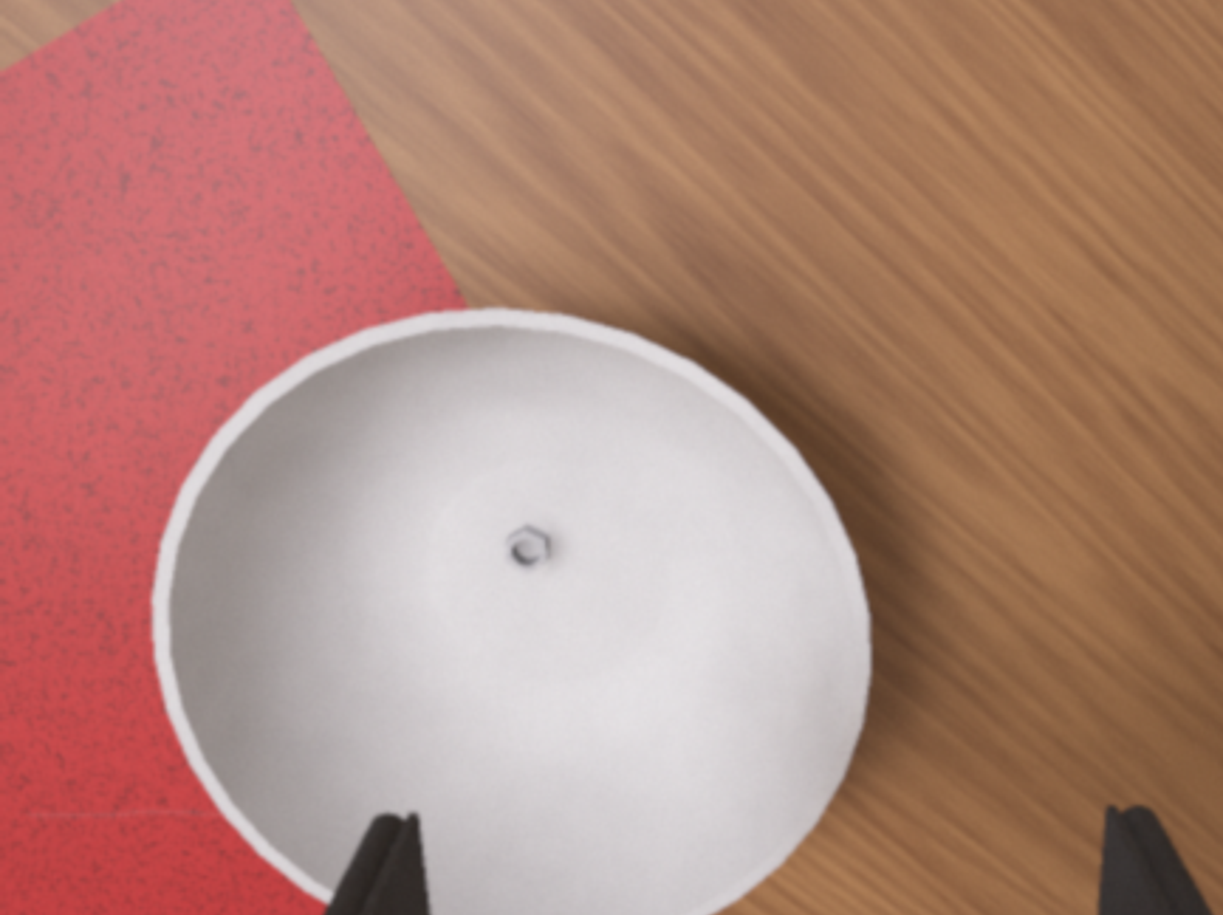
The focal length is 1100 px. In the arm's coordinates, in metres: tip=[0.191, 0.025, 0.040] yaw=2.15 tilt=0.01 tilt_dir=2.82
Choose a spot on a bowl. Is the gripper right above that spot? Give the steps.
Bowl: pixel (487, 679)
Spot straight below the gripper: (749, 520)
Error right in the image ≈ -0.066 m
Error up in the image ≈ -0.046 m
Image right, in the arm's axes = (cos(yaw), sin(yaw)) = (cos(2.15), sin(2.15)) = (-0.547, 0.837)
Image up, in the arm's axes = (-sin(yaw), cos(yaw)) = (-0.837, -0.547)
Move = error right * image right + error up * image up = -0.066 * (-0.547, 0.837) + (-0.046) * (-0.837, -0.547) = (0.075, -0.030) m
New position = tip + move = (0.191, 0.025) + (0.075, -0.030) = (0.266, -0.005) m
Distance to move = sqrt(0.075^2 + (-0.030)^2) = 0.081 m
Lined up (within 0.02 m)? 0.081 >= 0.02, so no
